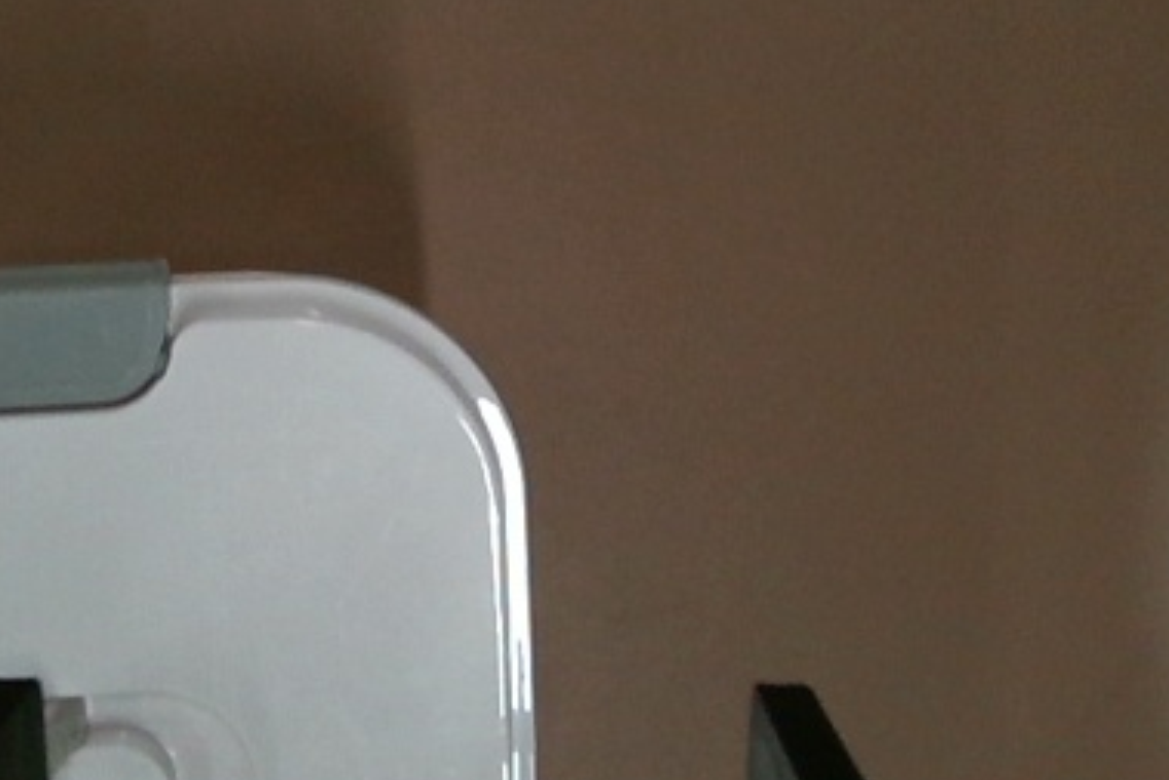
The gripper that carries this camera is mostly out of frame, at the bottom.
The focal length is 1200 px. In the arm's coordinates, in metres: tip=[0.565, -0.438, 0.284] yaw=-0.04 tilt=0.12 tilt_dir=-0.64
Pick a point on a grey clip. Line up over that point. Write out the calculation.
Grey clip: at (1, 337)
Going straight down, the gripper lands at: (376, 465)
Offset right in the picture ≈ -0.086 m
Offset up in the picture ≈ 0.037 m
Picture right, in the arm's axes = (cos(yaw), sin(yaw)) = (cos(-0.04), sin(-0.04)) = (0.999, -0.040)
Picture up, in the arm's axes = (-sin(yaw), cos(yaw)) = (0.040, 0.999)
Move = offset right × picture right + offset up × picture up = -0.086 × (0.999, -0.040) + 0.037 × (0.040, 0.999) = (-0.084, 0.040) m
New position = tip + move = (0.565, -0.438) + (-0.084, 0.040) = (0.481, -0.398) m
Distance to move = √((-0.084)² + 0.040²) = 0.093 m
Lined up before moving (within 0.02 m)? 0.093 ≥ 0.02, so no
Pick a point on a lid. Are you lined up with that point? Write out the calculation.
Lid: at (260, 559)
Going straight down, the gripper lands at: (376, 465)
Offset right in the picture ≈ -0.030 m
Offset up in the picture ≈ -0.023 m
Picture right, in the arm's axes = (cos(yaw), sin(yaw)) = (cos(-0.04), sin(-0.04)) = (0.999, -0.040)
Picture up, in the arm's axes = (-sin(yaw), cos(yaw)) = (0.040, 0.999)
Move = offset right × picture right + offset up × picture up = -0.030 × (0.999, -0.040) + (-0.023) × (0.040, 0.999) = (-0.031, -0.022) m
New position = tip + move = (0.565, -0.438) + (-0.031, -0.022) = (0.534, -0.460) m
Distance to move = √((-0.031)² + (-0.022)²) = 0.038 m
Lined up (within 0.02 m)? 0.038 ≥ 0.02, so no
